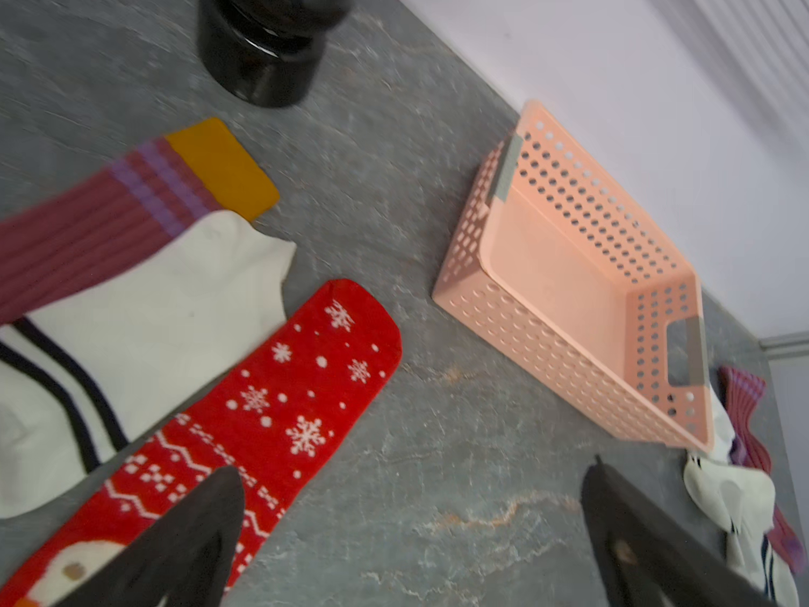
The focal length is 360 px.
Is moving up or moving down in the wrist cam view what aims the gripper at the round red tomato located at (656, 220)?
No round red tomato visible.
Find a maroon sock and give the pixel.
(52, 226)
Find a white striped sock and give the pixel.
(107, 355)
